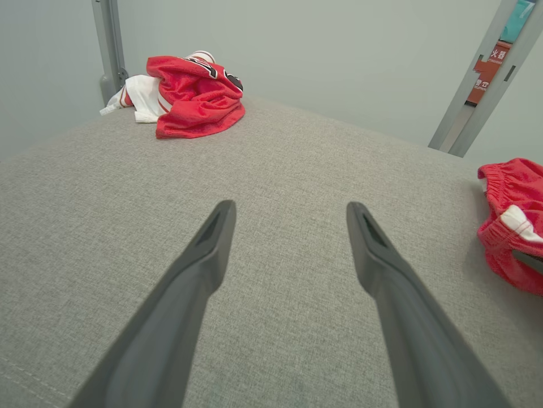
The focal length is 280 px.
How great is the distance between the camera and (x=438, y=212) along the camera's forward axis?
289mm

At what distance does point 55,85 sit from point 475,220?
88.1cm

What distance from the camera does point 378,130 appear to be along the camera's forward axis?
745 millimetres

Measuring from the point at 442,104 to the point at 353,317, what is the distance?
679mm

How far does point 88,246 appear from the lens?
0.712 feet

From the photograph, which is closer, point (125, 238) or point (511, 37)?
point (125, 238)

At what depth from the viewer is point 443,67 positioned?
0.613 metres

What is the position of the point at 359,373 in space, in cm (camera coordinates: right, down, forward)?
(5.6, 10.8, 17.4)

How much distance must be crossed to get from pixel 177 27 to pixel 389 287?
908 mm

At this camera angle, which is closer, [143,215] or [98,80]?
[143,215]

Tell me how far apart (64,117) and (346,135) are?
0.716 m

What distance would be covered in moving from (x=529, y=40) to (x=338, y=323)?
748mm

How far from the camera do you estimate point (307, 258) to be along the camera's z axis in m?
0.227

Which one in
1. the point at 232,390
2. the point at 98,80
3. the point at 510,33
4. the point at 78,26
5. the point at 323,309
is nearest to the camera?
the point at 232,390

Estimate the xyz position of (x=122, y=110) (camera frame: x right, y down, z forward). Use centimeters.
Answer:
(-22.4, -14.1, 41.3)

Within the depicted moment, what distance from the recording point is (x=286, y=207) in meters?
0.266

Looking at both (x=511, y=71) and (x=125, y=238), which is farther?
(x=511, y=71)

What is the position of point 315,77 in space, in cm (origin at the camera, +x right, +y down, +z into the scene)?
(11.9, -33.9, 71.8)

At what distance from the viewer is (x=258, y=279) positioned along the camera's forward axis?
0.211 m

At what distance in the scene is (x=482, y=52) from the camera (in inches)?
22.62

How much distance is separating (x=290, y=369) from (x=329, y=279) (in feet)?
0.229

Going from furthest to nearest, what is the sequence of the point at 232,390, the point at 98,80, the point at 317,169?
1. the point at 98,80
2. the point at 317,169
3. the point at 232,390

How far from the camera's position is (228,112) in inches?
14.94
